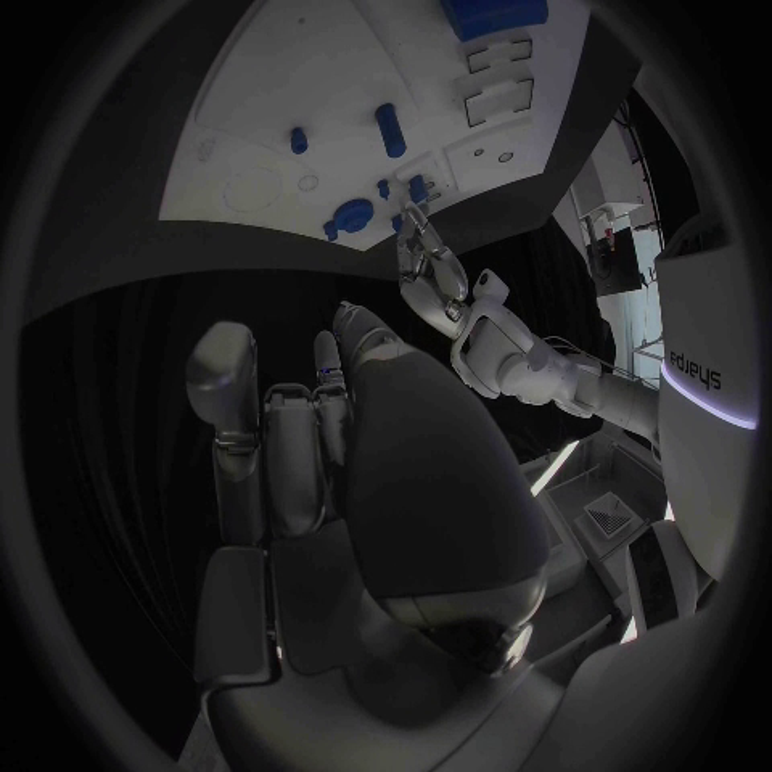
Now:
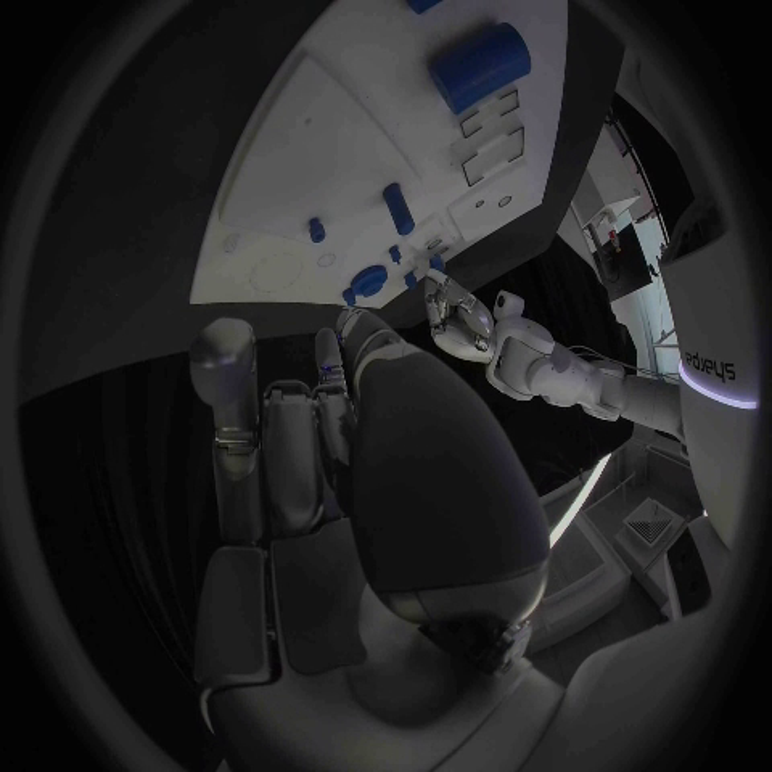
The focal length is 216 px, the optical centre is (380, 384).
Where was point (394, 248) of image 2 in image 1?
[383, 182]
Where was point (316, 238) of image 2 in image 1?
[296, 149]
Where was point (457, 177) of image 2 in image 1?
[458, 116]
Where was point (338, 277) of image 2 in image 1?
[320, 206]
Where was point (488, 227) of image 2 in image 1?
[484, 182]
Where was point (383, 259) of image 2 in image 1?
[370, 193]
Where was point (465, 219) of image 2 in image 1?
[462, 166]
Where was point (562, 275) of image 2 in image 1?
[552, 258]
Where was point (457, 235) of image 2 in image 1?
[452, 183]
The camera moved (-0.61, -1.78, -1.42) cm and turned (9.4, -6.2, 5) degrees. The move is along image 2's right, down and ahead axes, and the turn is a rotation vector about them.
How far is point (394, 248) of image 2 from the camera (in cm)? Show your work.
Match in image 1: (383, 182)
Lens distortion: too large to triangulate
Depth by eye: about 27.6 cm
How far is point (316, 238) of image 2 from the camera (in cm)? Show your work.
Match in image 1: (296, 149)
Lens distortion: too large to triangulate
Depth by eye: about 16.3 cm
